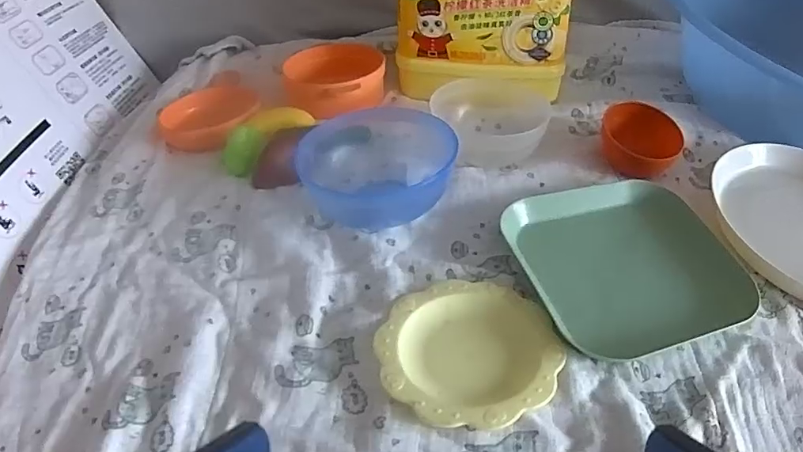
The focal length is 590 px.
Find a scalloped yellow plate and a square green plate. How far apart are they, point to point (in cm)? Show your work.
Scalloped yellow plate: pixel (469, 355), depth: about 31.2 cm
Square green plate: pixel (631, 268), depth: about 36.6 cm
Gap across the image: about 11.6 cm
Depth gap = 36.6 - 31.2 = 5.4 cm
Total distance = sqrt(gap across the image^2 + depth gap^2) = sqrt(11.6^2 + 5.4^2) = 12.8 cm
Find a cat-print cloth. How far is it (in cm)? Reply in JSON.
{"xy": [133, 284], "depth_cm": 34.9}
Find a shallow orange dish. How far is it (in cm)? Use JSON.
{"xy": [208, 115], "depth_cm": 48.3}
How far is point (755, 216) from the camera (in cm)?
41.0
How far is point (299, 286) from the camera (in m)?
0.34
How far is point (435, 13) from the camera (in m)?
0.45
